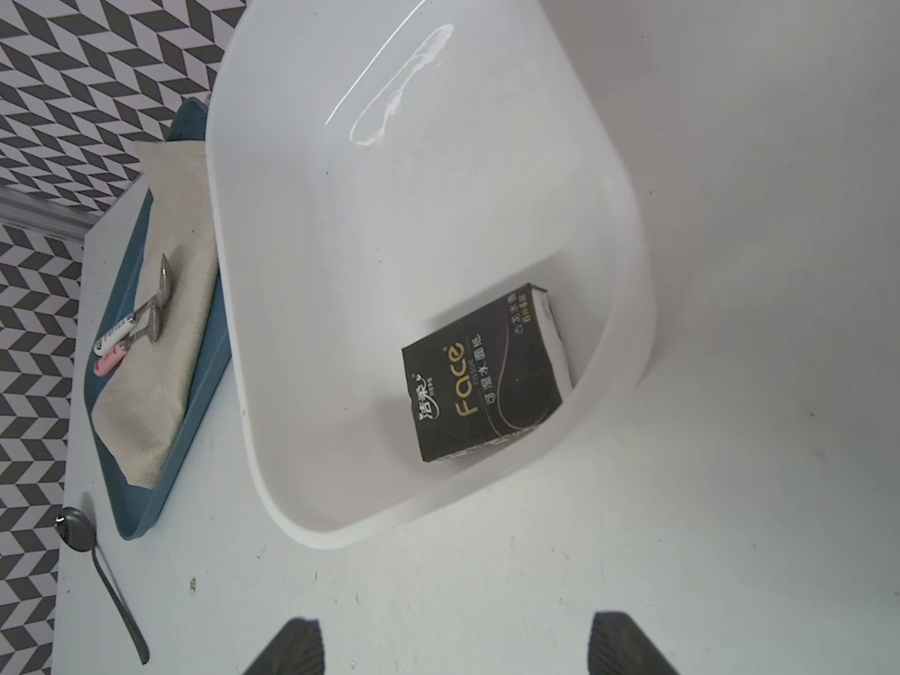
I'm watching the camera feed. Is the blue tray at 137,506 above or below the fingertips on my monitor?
Above

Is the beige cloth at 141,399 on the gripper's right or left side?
Left

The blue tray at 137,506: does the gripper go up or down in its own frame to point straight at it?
Down

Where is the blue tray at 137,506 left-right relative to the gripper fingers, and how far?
Left 23.3 cm

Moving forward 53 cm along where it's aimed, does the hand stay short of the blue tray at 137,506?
No

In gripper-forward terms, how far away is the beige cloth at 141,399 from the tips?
26.2 cm

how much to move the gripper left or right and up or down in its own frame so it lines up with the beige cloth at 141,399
Left 22.7 cm; down 10.6 cm

